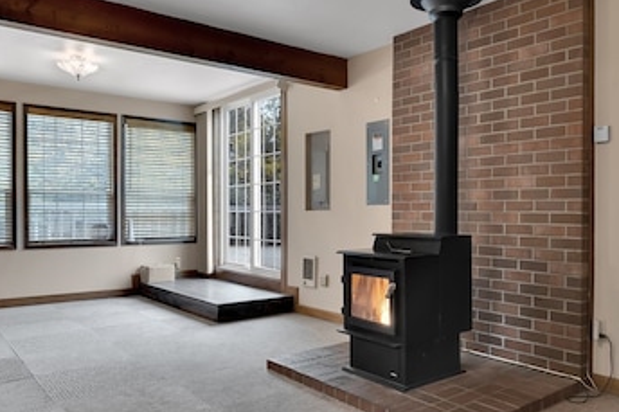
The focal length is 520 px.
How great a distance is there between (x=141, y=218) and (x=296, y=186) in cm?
255

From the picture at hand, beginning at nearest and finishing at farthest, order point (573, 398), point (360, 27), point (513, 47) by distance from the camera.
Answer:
point (573, 398), point (513, 47), point (360, 27)

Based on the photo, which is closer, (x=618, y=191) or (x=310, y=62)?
(x=618, y=191)

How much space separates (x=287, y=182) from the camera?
575cm

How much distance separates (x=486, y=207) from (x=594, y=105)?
952 millimetres

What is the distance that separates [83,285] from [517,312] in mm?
5255

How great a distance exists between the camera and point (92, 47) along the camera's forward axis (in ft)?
16.1

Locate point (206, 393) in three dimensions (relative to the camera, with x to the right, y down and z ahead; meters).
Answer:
(-0.61, 1.13, 3.18)

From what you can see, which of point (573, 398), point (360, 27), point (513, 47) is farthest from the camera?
point (360, 27)

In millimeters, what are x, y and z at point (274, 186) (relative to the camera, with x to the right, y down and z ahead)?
(-382, -223, 6164)

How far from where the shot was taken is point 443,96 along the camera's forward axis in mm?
3388

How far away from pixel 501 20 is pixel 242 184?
13.4ft

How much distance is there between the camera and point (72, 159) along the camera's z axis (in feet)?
21.7

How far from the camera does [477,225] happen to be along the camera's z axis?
12.0 feet

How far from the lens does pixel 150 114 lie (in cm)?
718

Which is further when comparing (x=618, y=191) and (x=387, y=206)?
(x=387, y=206)

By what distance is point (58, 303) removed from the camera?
6.38 m

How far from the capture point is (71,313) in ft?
18.8

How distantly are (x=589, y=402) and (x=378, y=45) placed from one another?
3203 millimetres

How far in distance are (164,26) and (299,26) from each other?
989mm

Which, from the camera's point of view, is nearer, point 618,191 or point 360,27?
point 618,191

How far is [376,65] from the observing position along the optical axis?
4631 millimetres

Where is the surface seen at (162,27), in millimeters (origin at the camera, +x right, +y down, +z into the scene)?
(-1036, -1278, 3928)
